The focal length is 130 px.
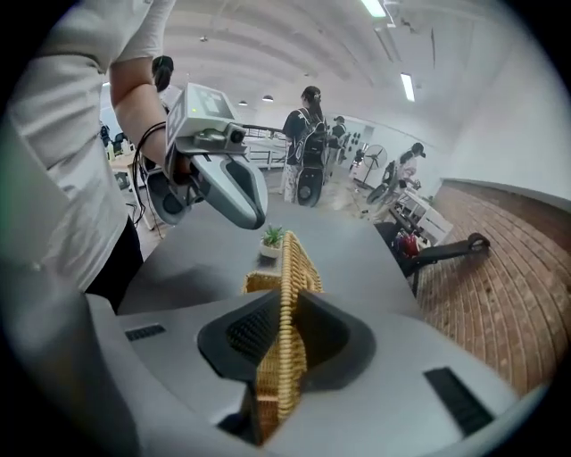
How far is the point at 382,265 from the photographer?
418mm

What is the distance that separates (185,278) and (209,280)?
0.197 feet

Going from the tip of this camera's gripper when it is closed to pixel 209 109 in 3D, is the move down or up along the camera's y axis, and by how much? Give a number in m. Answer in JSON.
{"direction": "up", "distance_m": 0.198}

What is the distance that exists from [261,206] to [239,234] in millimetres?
286

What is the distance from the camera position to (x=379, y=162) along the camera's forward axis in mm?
3691

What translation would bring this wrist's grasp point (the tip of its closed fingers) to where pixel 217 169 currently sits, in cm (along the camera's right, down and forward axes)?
(-7.3, -11.5, 2.7)

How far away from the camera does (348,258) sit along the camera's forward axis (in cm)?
41.8

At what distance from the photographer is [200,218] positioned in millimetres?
417

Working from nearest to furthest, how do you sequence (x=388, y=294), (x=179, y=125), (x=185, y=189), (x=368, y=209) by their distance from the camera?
(x=179, y=125)
(x=185, y=189)
(x=388, y=294)
(x=368, y=209)

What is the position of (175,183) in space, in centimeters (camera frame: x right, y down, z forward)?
(-14.8, -5.4, 14.1)

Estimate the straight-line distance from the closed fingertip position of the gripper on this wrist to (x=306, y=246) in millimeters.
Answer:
322

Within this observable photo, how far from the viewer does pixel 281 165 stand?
367.9 cm

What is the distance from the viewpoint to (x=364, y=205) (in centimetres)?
286.7

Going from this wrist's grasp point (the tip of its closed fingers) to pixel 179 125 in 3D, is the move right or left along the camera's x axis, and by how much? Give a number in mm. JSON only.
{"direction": "left", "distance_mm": 116}

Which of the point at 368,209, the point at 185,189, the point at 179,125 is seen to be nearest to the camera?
the point at 179,125

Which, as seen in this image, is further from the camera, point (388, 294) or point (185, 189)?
point (388, 294)

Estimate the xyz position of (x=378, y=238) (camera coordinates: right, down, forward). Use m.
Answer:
(0.406, 0.063, 0.549)

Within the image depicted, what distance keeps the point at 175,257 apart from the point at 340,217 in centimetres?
64.7

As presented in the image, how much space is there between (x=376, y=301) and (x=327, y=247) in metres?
0.221

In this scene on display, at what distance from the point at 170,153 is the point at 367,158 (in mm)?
5148

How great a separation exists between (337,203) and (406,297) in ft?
8.048

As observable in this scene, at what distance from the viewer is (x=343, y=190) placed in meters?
3.328

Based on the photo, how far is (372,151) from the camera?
368.5 centimetres

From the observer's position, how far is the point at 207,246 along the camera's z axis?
0.339m

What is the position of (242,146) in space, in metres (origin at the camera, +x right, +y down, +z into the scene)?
(-0.069, -0.115, 0.176)

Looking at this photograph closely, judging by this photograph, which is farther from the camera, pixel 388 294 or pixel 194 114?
pixel 388 294
